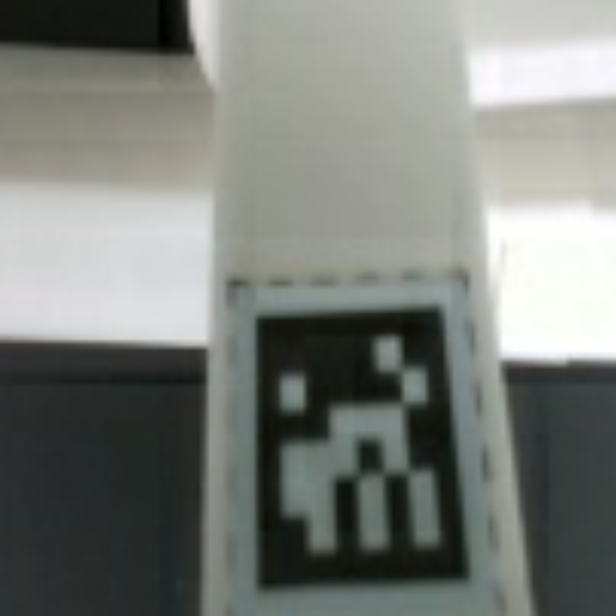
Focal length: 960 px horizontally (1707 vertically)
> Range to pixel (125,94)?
The depth is 19.3 cm.
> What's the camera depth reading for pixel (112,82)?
It's 19.5 cm away.
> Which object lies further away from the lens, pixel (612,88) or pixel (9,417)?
That would be pixel (9,417).
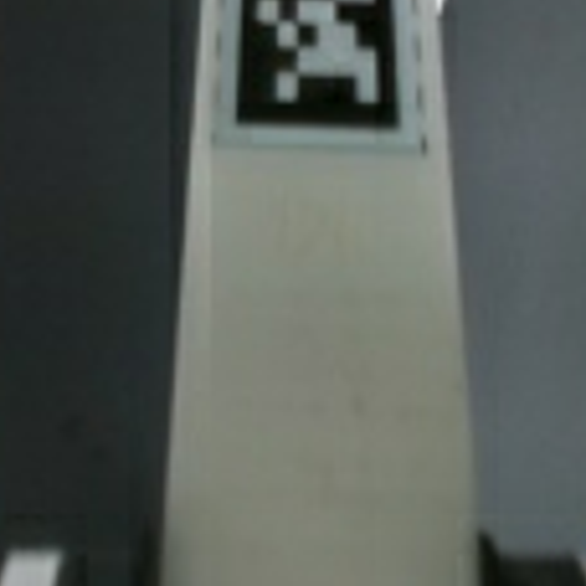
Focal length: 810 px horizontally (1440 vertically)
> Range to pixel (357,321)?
The depth is 8.8 cm.
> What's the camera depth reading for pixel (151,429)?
It's 33.2 cm away.
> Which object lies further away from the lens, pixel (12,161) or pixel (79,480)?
That would be pixel (79,480).
